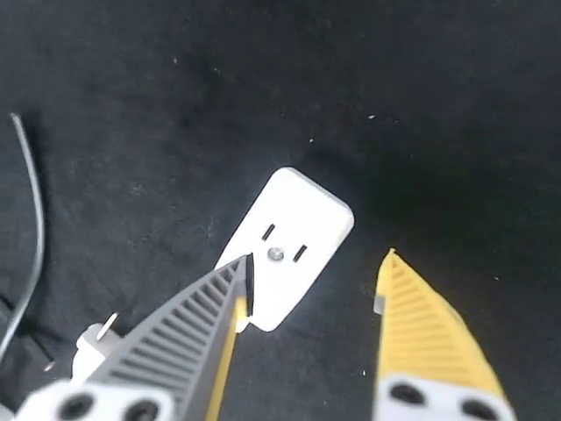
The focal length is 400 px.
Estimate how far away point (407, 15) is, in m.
0.13
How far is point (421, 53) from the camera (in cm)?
13.0
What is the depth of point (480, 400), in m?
0.07
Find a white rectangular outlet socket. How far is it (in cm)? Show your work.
Location: (296, 219)
Opposite edges: (240, 224), (317, 275)
Size in the image = sqrt((317 - 240)^2 + (275 - 224)^2) = 92 px
Real size: about 3.0 cm
Depth = focal length * real size / size in the image = 400 * 3.0 / 92 = 13.0 cm
